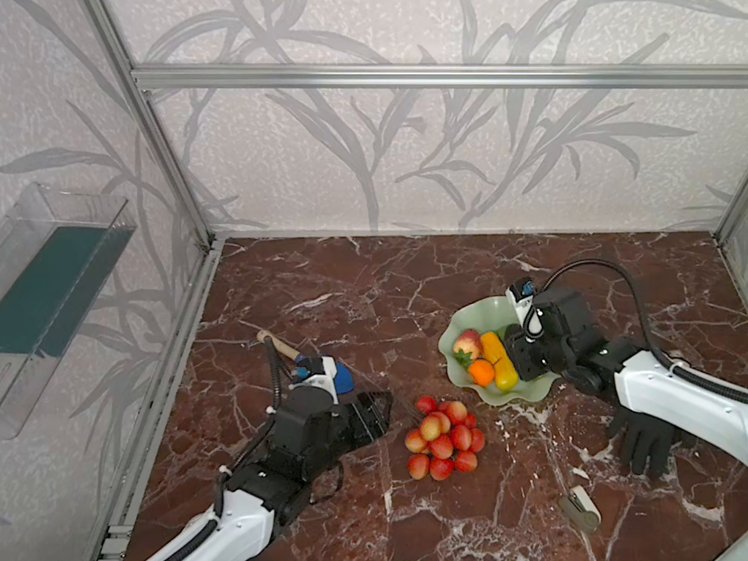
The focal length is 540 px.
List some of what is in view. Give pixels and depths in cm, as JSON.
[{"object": "orange tangerine", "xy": [481, 371], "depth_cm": 97.5}]
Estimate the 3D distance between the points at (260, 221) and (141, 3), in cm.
48.5
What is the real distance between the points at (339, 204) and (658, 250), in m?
0.719
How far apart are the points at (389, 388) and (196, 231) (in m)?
0.603
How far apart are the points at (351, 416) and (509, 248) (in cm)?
59.9
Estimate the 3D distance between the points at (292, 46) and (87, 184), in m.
0.406
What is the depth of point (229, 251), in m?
1.219
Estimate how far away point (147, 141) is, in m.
1.036
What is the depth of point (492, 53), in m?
0.956
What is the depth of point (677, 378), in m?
0.582
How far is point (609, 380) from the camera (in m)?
0.641
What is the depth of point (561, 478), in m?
0.894
